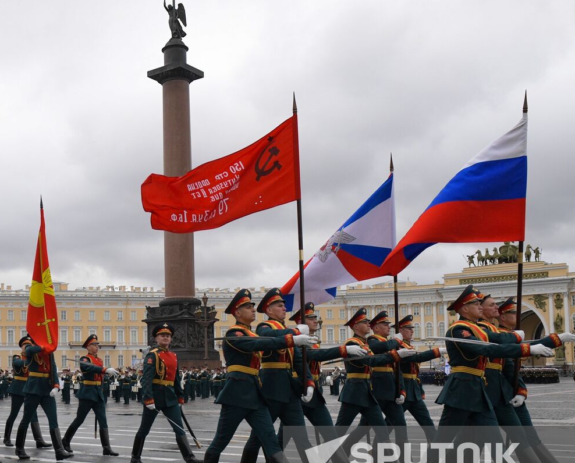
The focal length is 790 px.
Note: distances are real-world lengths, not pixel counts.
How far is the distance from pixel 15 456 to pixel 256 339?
20.2 feet

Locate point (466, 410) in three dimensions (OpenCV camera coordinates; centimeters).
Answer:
(166, 166, 729)

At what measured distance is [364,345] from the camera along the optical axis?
961 centimetres

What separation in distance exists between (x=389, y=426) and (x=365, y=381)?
1.04m

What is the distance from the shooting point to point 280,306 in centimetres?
787

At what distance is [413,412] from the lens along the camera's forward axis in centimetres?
1010

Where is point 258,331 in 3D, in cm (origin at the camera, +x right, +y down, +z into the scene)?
(-29, 101, 799)

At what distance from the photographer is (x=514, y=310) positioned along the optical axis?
9.22 meters

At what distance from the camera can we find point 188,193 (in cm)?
943

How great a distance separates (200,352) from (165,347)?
71.9 feet

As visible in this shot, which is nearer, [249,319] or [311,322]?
[249,319]

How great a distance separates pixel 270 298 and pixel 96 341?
561 cm

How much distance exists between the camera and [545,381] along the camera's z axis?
53615 millimetres

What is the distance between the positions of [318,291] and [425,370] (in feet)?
205

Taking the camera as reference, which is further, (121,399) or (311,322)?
(121,399)

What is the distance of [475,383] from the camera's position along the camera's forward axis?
736 centimetres

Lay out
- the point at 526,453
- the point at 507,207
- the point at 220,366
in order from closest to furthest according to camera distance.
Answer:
the point at 526,453
the point at 507,207
the point at 220,366

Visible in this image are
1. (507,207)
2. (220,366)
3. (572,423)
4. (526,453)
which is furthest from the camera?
(220,366)

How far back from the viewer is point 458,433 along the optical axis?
741cm

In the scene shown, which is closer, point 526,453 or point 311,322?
point 526,453

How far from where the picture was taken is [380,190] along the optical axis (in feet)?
36.0

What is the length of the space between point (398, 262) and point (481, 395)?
2348 millimetres

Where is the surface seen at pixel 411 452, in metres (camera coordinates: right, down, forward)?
(1.70, 3.03, 10.79)
